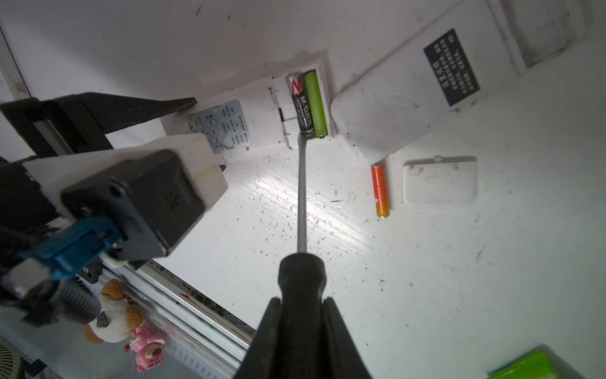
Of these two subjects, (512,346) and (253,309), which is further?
(253,309)

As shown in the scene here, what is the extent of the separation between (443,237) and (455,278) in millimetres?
39

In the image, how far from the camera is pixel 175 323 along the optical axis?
322 millimetres

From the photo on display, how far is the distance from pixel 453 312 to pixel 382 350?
85 mm

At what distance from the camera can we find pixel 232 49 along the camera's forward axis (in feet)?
0.572

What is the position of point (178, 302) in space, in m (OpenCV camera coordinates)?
(-0.181, 0.159, 0.309)

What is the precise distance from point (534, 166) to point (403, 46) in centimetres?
11.7

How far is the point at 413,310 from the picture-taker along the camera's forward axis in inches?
8.01

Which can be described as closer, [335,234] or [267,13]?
[267,13]

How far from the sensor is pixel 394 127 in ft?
0.493

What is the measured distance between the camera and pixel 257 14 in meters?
0.161

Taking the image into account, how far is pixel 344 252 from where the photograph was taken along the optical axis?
0.672ft

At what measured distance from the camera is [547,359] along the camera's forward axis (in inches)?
6.80

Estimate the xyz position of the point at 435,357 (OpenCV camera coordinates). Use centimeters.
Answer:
(13.3, 16.1, 21.3)

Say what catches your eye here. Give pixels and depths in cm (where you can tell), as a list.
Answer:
- loose battery [380,189]: 16.8 cm
- cover [439,180]: 15.6 cm
- screwdriver [301,196]

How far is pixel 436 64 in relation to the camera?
134mm

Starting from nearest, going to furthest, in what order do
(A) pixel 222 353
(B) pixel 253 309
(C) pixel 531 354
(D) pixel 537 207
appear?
(D) pixel 537 207, (C) pixel 531 354, (B) pixel 253 309, (A) pixel 222 353

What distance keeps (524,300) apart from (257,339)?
0.753ft
